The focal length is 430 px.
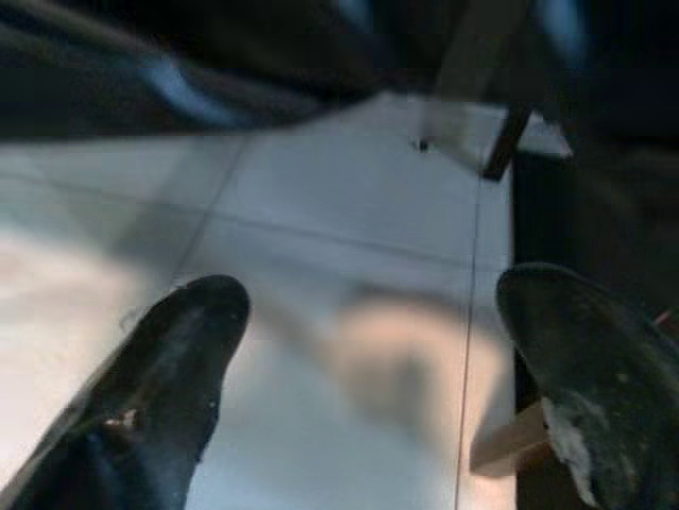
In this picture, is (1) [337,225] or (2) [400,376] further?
(1) [337,225]

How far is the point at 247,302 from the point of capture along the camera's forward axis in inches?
3.83

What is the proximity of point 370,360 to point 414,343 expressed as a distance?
3.47 inches

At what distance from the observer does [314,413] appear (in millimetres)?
703

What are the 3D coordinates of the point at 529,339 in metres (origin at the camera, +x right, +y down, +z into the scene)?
(0.039, 0.019, 0.086)

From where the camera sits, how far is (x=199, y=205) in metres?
0.98

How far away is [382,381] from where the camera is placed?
74.0cm

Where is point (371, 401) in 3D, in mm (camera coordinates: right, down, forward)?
(58, 259, 718)

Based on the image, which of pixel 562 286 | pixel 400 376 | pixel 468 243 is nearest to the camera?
pixel 562 286

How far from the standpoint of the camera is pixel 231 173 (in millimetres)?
1040

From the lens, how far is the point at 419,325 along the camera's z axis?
31.87 inches

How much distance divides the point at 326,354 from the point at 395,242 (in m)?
0.29

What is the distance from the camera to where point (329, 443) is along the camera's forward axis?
67.6 centimetres

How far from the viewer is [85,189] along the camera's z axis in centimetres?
101.3

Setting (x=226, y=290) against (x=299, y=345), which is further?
(x=299, y=345)

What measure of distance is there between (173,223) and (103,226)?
15.5 centimetres

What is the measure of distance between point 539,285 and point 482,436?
693 mm

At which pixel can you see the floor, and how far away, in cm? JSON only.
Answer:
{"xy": [350, 243], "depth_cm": 91.6}
